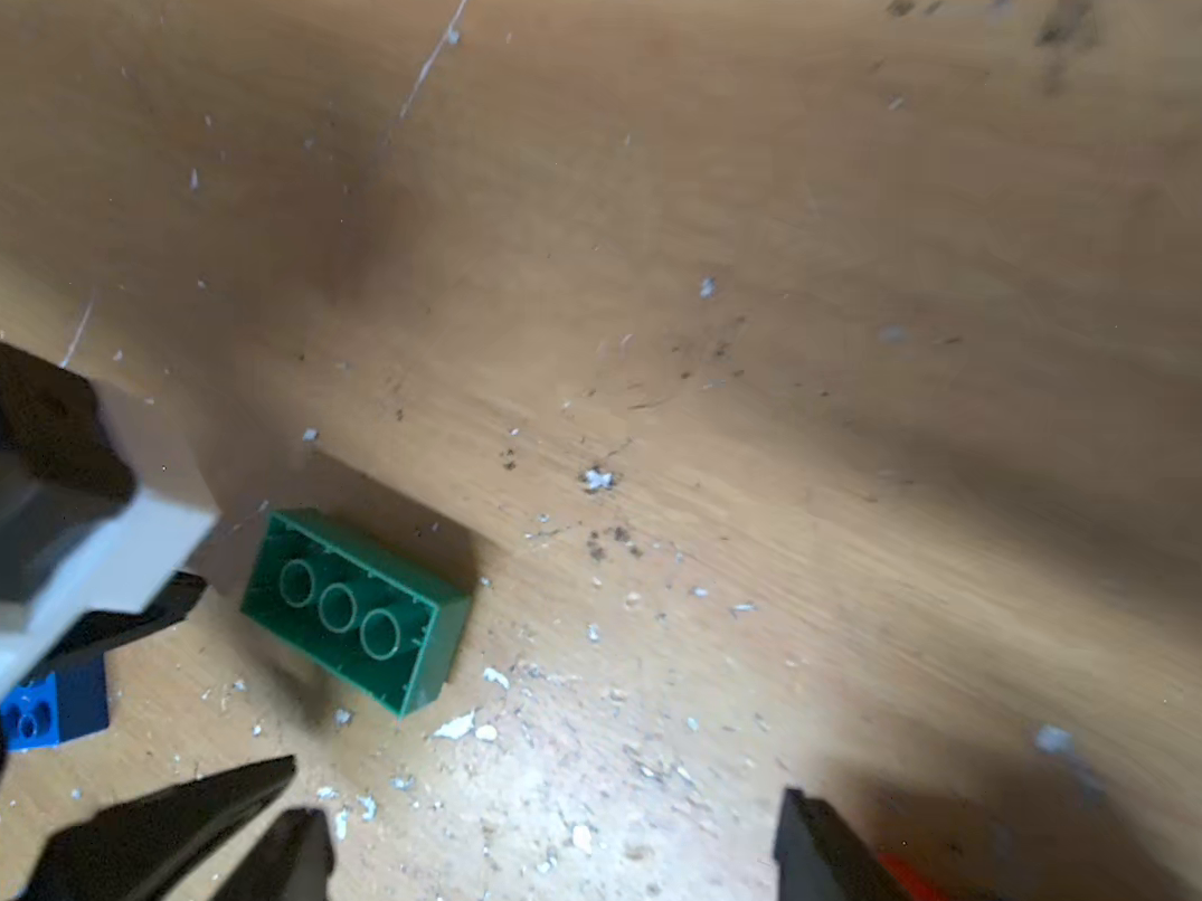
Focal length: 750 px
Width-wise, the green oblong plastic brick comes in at 3.7 cm.
